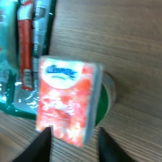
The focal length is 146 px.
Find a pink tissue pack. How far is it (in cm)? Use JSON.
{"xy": [67, 101], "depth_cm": 12.3}
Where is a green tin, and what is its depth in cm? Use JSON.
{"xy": [106, 95], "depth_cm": 15.4}
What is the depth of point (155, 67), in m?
0.189
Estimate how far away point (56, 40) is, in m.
0.247
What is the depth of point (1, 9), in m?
0.257
